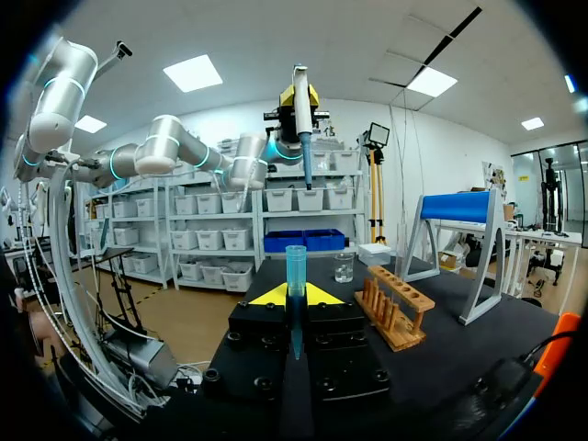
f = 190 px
For the point at x=163, y=202 versus the point at x=256, y=73, closer to the camera is the point at x=256, y=73.
Of the point at x=344, y=90 and the point at x=308, y=107, the lower depth value goes to the point at x=308, y=107.
The estimated distance from the point at x=256, y=73 to the point at x=170, y=284 is 3.02 meters.
Seen from the camera, the point at x=231, y=149 lies at a depth of 2.00 meters.
The point at x=145, y=187 is at a depth of 2.04 meters.
